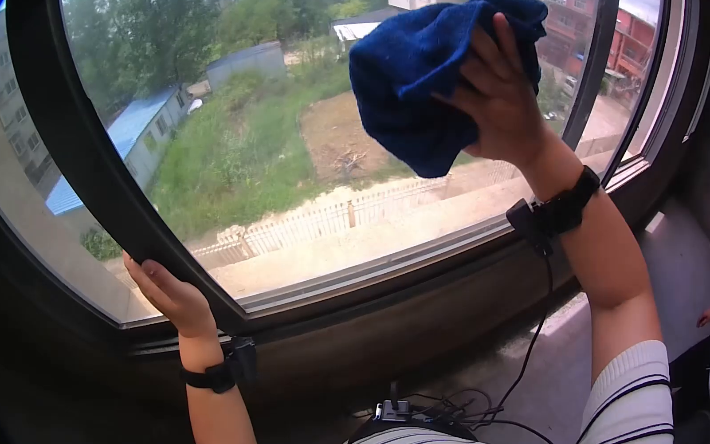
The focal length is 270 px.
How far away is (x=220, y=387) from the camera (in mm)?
262

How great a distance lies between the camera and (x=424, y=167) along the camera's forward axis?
0.209 meters

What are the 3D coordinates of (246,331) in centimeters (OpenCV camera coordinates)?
(-18.3, 18.4, 40.6)

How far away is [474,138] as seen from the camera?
0.679 feet

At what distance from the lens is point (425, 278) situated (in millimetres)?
443

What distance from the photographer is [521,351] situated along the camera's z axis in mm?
1288

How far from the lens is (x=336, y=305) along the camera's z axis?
0.420 meters

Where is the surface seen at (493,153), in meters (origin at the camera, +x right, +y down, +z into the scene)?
(0.126, -0.063, 0.223)

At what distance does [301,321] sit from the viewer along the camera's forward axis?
421 mm

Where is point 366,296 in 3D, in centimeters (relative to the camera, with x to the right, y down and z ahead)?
(1.8, 11.8, 42.5)

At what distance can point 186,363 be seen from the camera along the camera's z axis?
258 mm

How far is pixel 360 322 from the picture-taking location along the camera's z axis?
50.0cm
